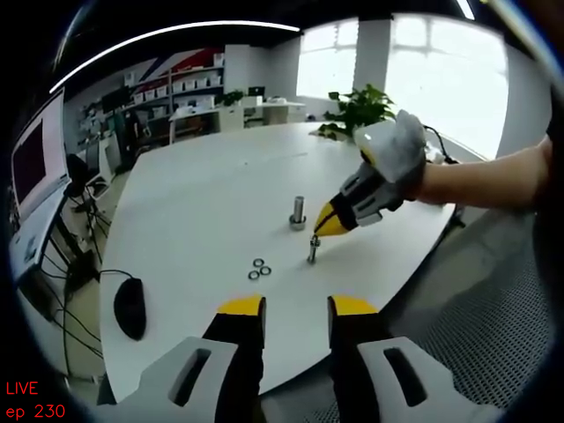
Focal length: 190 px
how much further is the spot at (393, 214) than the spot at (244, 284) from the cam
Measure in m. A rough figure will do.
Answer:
About 0.17 metres.
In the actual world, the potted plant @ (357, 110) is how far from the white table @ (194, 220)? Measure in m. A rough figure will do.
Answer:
About 0.93 metres.
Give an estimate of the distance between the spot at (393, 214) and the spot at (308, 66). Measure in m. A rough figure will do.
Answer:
About 4.25 metres.
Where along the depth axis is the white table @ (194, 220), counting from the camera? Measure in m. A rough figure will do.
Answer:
About 0.38 metres.
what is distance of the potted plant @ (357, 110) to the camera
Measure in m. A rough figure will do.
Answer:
About 0.85 metres.
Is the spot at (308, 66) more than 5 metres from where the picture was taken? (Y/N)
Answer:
N.
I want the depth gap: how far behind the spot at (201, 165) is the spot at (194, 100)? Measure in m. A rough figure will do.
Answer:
About 3.35 metres.
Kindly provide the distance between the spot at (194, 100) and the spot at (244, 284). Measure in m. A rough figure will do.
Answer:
About 5.68 metres.
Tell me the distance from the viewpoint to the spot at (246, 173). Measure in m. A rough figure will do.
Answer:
About 0.57 metres.
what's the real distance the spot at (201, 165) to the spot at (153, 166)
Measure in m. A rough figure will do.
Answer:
About 0.28 metres.
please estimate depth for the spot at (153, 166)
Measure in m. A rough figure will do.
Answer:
About 0.63 metres.
